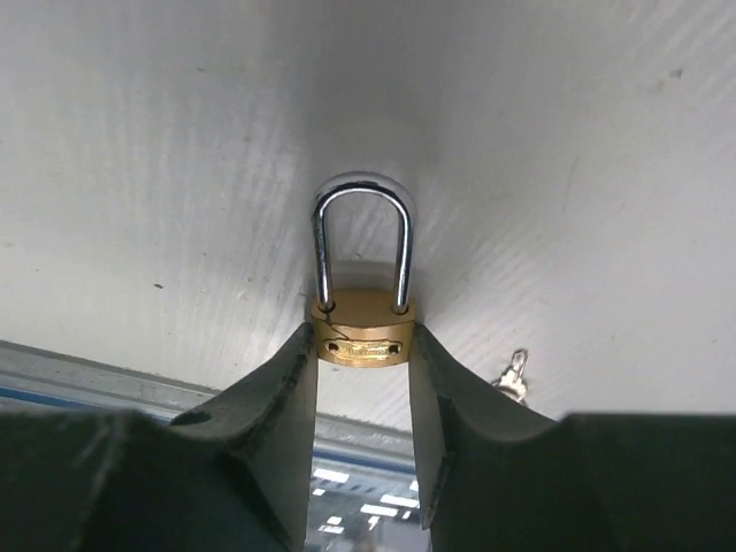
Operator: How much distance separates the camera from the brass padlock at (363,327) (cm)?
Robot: 12.5 cm or so.
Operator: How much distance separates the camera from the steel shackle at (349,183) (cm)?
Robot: 10.4 cm or so.
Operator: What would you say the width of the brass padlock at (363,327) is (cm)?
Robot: I'd say 2.5 cm.
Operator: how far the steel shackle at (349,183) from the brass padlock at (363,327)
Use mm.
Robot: Around 42 mm.
